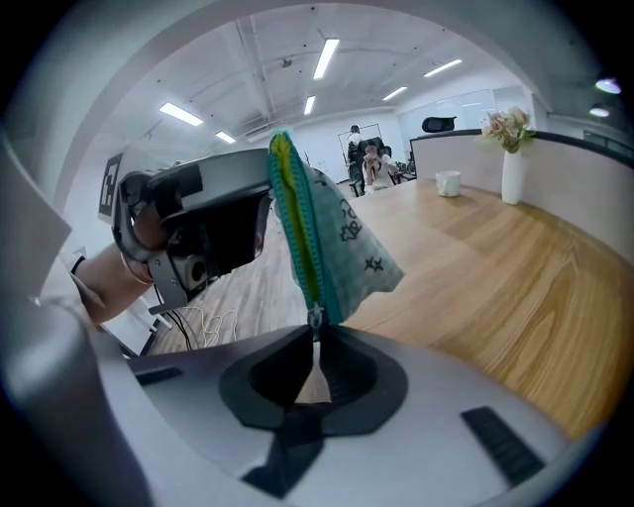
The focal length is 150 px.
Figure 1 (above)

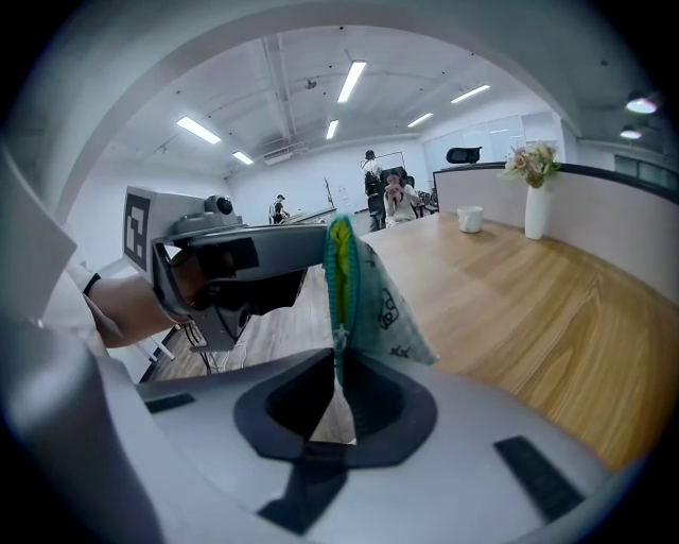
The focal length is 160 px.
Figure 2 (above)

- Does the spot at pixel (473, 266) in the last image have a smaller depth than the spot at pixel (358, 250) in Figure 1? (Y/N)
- N
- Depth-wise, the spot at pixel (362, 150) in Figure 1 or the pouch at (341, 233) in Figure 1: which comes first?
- the pouch at (341, 233) in Figure 1
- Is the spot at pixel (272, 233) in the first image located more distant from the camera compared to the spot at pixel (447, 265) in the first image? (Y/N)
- Y
